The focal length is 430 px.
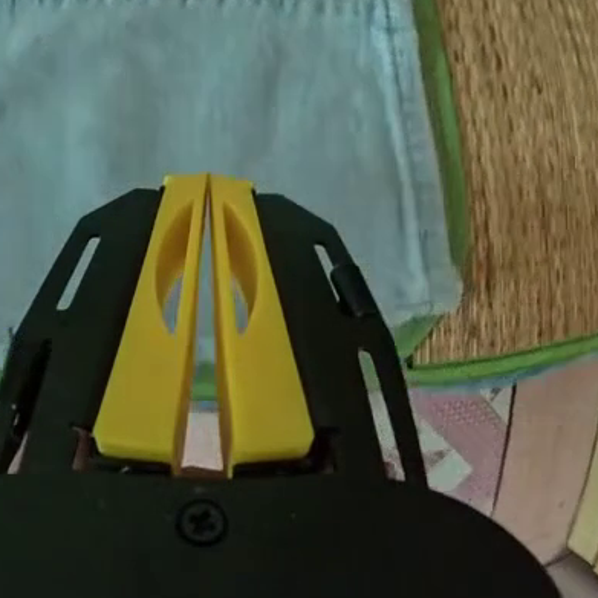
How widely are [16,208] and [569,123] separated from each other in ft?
1.483

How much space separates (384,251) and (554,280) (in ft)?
0.536

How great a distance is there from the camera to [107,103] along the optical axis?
23.4 centimetres

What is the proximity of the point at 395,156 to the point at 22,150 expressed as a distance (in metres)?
0.254

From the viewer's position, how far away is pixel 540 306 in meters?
0.331

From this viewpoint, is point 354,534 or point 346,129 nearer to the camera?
point 354,534

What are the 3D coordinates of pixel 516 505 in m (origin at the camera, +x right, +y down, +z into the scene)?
(0.696, 0.669, 1.239)

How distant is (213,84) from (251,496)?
0.258 metres

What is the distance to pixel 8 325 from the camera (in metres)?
0.236

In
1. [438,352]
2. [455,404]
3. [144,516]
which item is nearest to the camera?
[144,516]

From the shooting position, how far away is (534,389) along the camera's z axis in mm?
1150

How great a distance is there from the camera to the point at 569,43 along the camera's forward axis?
1.079 ft

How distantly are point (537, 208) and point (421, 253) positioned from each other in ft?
0.399

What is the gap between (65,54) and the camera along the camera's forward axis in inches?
8.77

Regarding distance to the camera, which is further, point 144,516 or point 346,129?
point 346,129

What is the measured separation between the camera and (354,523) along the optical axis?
57 millimetres

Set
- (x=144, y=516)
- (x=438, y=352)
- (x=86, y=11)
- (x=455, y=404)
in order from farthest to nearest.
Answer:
(x=455, y=404), (x=438, y=352), (x=86, y=11), (x=144, y=516)

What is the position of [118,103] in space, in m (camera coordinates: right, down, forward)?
(-0.114, -0.123, 0.236)

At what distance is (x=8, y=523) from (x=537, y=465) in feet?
4.930

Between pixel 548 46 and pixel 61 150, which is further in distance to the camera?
pixel 548 46

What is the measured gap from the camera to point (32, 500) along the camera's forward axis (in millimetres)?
48

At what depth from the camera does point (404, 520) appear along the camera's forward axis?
0.058 metres

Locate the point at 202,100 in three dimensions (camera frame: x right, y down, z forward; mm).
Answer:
(-60, -126, 249)
